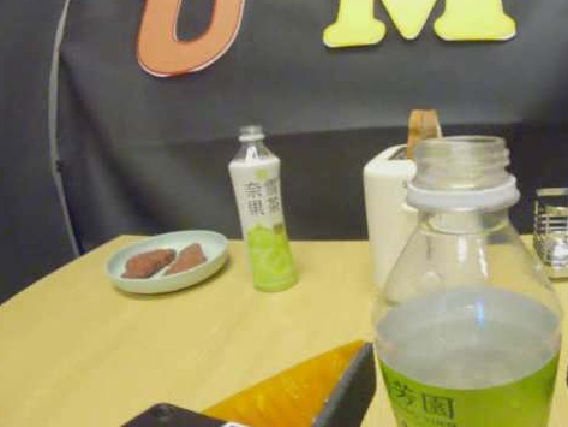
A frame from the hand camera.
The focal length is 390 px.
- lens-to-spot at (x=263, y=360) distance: 0.336 m.
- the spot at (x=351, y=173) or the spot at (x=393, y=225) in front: The spot at (x=393, y=225).
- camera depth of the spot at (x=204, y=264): 0.527 m.
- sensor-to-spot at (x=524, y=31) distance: 0.495 m.
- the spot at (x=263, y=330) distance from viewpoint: 0.391 m.
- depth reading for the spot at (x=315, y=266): 0.542 m.
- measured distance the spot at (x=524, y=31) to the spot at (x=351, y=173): 0.417 m.
